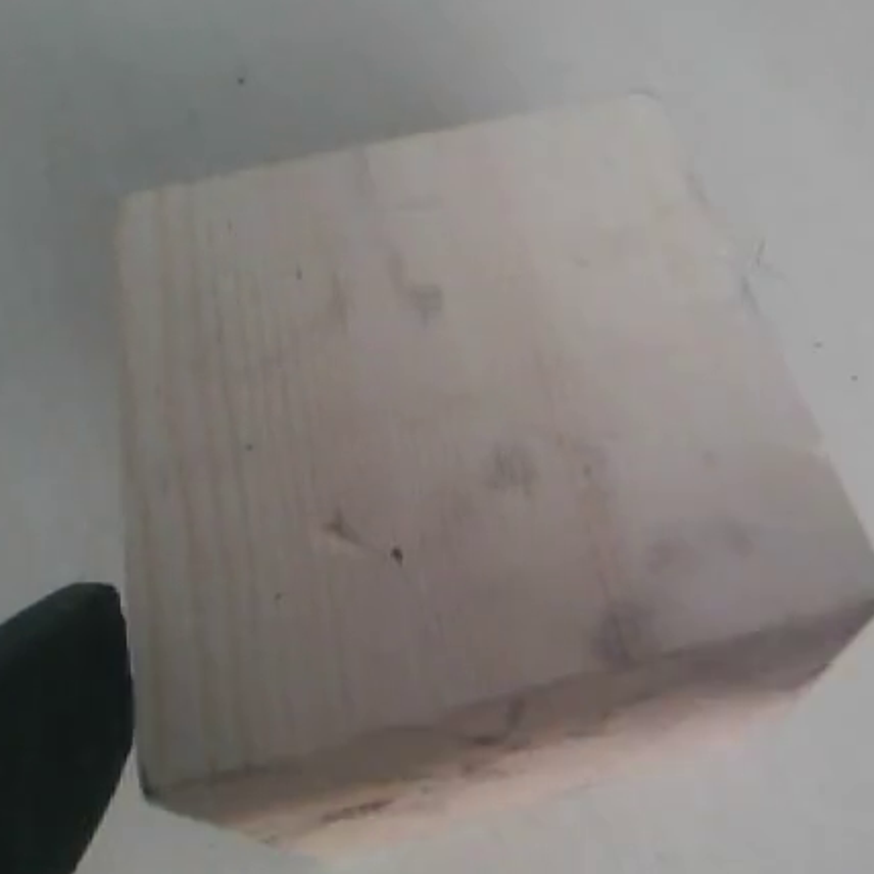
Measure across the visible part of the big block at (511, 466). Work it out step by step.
True size: about 8.0 cm
Edges: (126, 547), (806, 405)
Size in the image = sqrt((806 - 126)^2 + (547 - 405)^2) = 695 px
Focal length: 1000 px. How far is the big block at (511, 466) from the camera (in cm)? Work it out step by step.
Distance from the camera = focal length * true size / size in the image = 1000 * 8.0 / 695 = 11.5 cm
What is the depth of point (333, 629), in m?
0.108
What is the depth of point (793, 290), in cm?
21.6
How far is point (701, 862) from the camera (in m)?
0.162
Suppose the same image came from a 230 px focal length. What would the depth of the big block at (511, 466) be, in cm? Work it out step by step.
Distance from the camera = focal length * true size / size in the image = 230 * 8.0 / 695 = 2.6 cm
